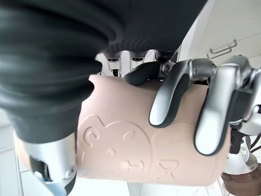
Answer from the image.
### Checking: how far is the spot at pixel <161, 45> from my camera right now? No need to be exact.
0.08 m or so.

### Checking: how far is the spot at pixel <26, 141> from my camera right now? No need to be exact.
0.07 m or so.

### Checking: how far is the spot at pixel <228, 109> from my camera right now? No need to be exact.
0.09 m or so.

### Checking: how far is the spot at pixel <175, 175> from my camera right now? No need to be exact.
0.11 m or so.

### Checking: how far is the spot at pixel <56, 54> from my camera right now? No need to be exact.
0.05 m or so.

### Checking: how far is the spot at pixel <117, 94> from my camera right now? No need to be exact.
0.11 m or so.

